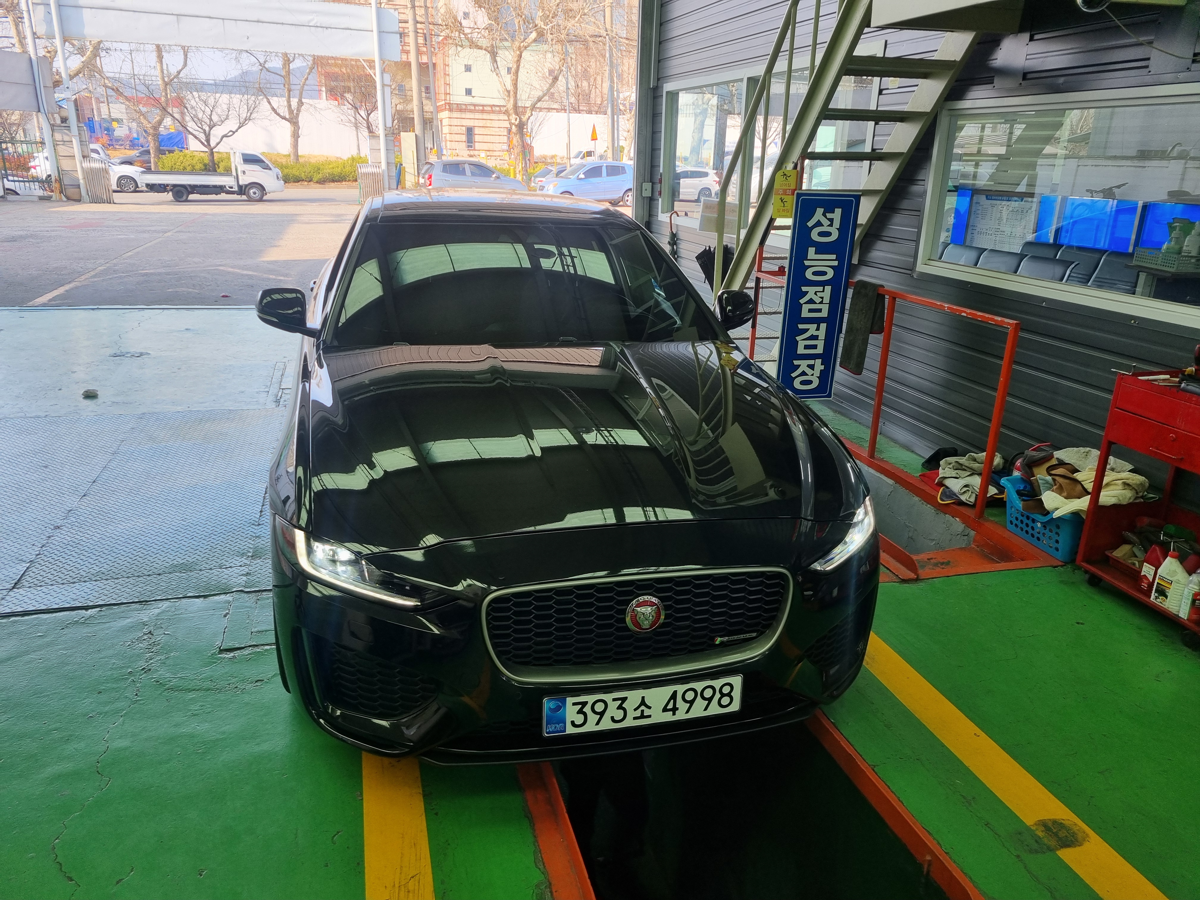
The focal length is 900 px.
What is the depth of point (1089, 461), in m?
3.98
